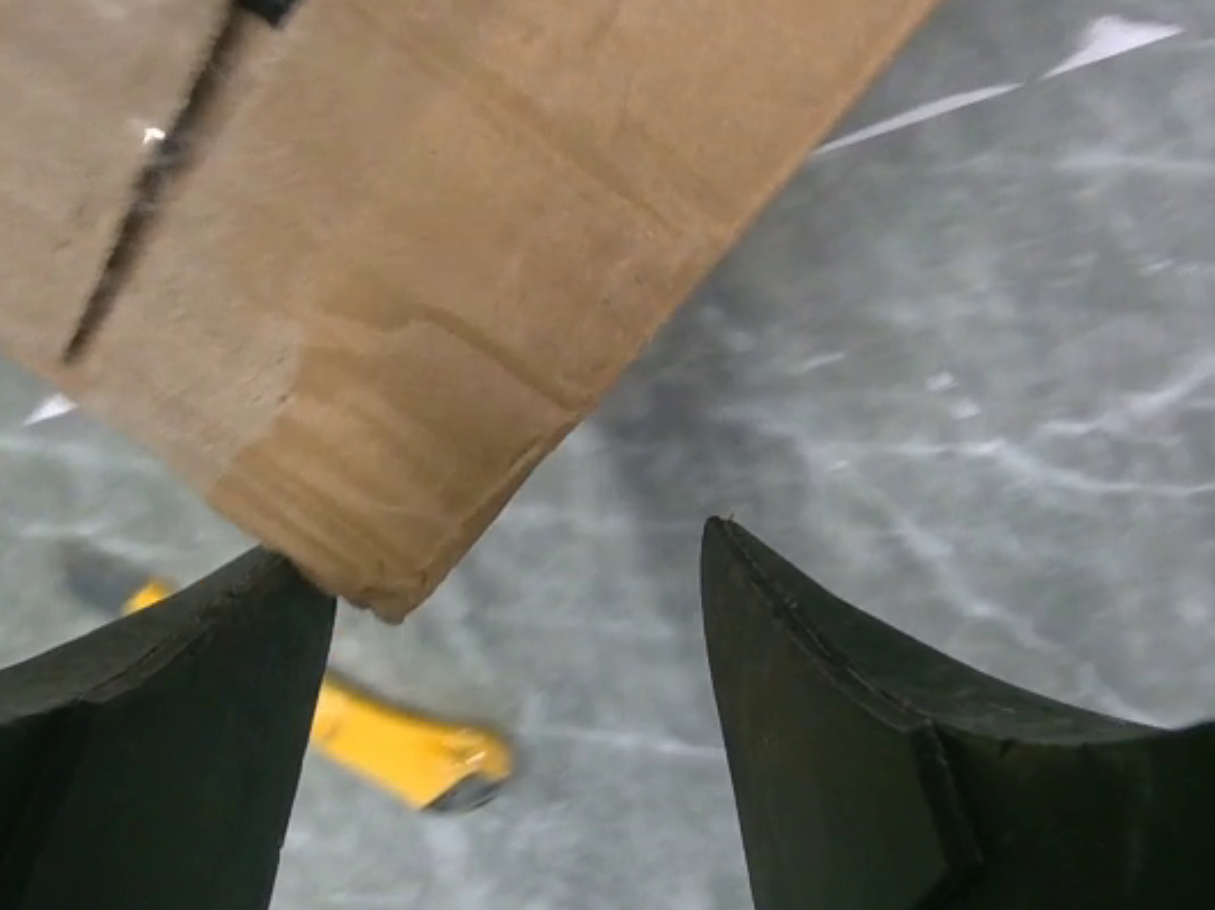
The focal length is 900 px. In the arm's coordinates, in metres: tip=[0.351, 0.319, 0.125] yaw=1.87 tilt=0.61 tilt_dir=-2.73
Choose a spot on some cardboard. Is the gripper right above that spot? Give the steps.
Cardboard: pixel (445, 193)
Spot straight below the gripper: (562, 391)
Error right in the picture ≈ -0.003 m
Error up in the picture ≈ 0.056 m
Picture right, in the arm's axes = (cos(yaw), sin(yaw)) = (cos(1.87), sin(1.87)) = (-0.295, 0.956)
Picture up, in the arm's axes = (-sin(yaw), cos(yaw)) = (-0.956, -0.295)
Move = error right × picture right + error up × picture up = -0.003 × (-0.295, 0.956) + 0.056 × (-0.956, -0.295) = (-0.053, -0.019) m
Target = tip + move = (0.351, 0.319) + (-0.053, -0.019) = (0.298, 0.300) m
Length of the move = √((-0.053)² + (-0.019)²) = 0.056 m
Lined up (within 0.02 m)? 0.056 ≥ 0.02, so no
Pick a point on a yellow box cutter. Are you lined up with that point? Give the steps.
Yellow box cutter: pixel (434, 764)
Spot straight below the gripper: (562, 391)
Error right in the picture ≈ -0.040 m
Error up in the picture ≈ -0.119 m
Picture right, in the arm's axes = (cos(yaw), sin(yaw)) = (cos(1.87), sin(1.87)) = (-0.295, 0.956)
Picture up, in the arm's axes = (-sin(yaw), cos(yaw)) = (-0.956, -0.295)
Move = error right × picture right + error up × picture up = -0.040 × (-0.295, 0.956) + (-0.119) × (-0.956, -0.295) = (0.126, -0.003) m
Target = tip + move = (0.351, 0.319) + (0.126, -0.003) = (0.477, 0.316) m
Length of the move = √(0.126² + (-0.003)²) = 0.126 m
Lined up (within 0.02 m)? 0.126 ≥ 0.02, so no
